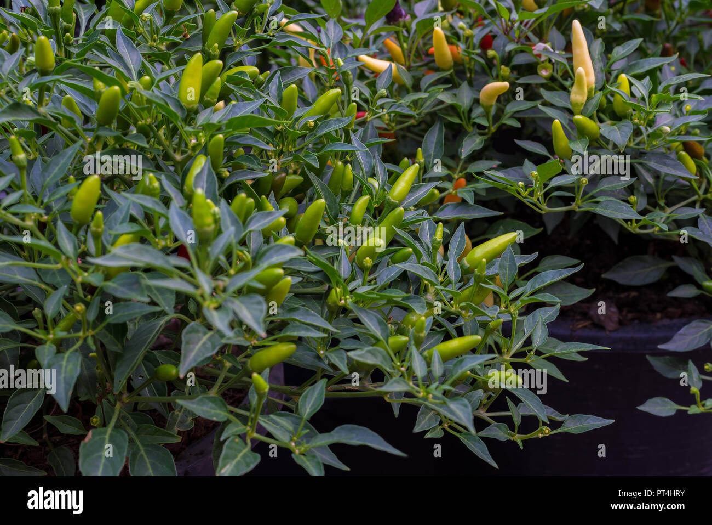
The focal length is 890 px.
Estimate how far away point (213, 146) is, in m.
0.526
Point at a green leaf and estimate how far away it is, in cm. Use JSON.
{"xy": [197, 346], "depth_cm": 46.0}
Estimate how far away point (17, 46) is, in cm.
61.4
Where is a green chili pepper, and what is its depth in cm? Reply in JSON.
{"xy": [453, 347], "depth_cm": 52.8}
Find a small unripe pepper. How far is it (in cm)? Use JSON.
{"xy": [583, 56], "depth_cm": 69.2}
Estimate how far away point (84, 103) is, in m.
0.548
